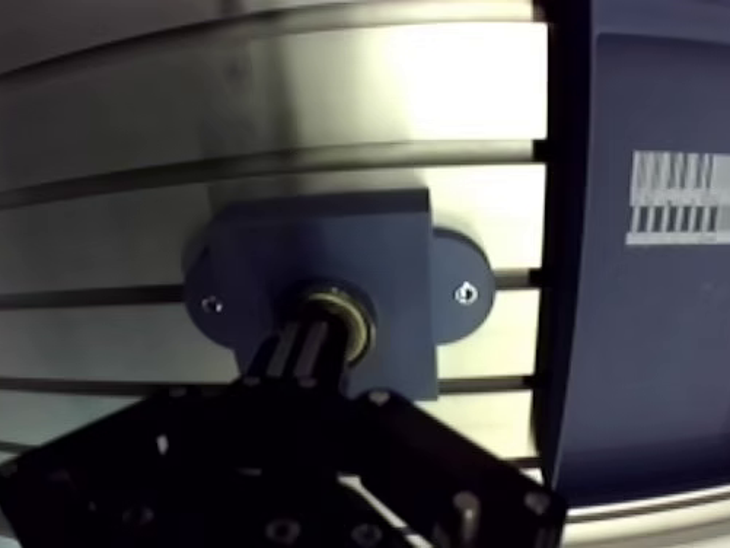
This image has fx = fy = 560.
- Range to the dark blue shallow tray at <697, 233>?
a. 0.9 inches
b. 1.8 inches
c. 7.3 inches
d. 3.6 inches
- c
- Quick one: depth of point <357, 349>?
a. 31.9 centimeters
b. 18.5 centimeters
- b
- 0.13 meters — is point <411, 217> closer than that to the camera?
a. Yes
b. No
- b
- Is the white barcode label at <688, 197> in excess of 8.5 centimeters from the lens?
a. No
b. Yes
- b
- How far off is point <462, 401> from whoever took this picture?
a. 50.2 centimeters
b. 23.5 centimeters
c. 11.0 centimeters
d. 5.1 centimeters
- b
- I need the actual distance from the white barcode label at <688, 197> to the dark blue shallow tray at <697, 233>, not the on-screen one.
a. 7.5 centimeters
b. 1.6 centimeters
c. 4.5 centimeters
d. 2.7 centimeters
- b
